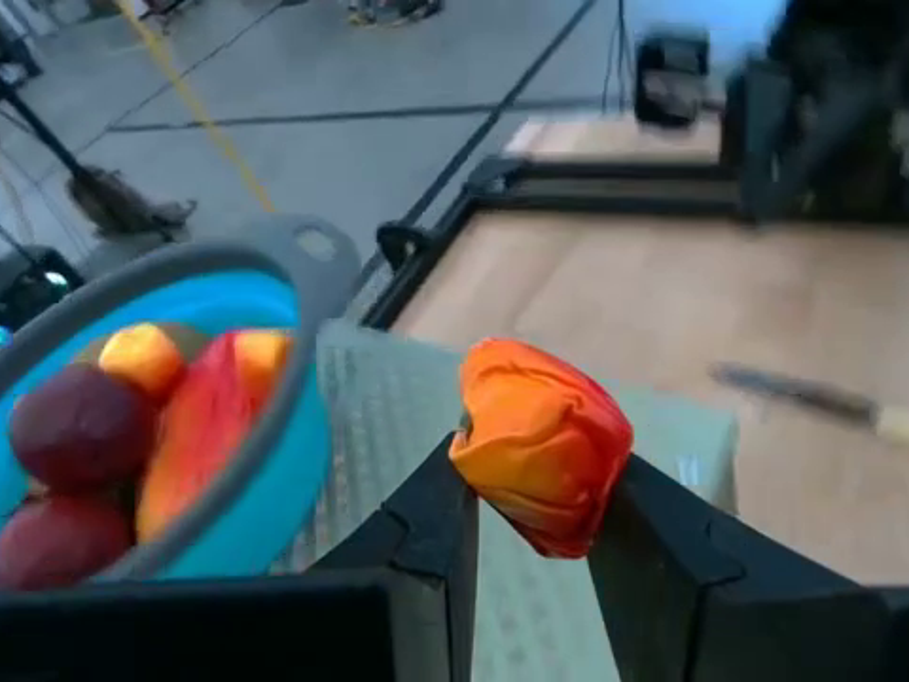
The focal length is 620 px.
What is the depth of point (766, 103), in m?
0.284
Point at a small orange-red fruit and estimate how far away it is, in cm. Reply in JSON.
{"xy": [546, 440], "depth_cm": 8.4}
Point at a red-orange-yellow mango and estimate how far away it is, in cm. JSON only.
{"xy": [213, 427], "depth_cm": 24.1}
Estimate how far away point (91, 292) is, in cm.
31.2
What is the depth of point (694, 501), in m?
0.077
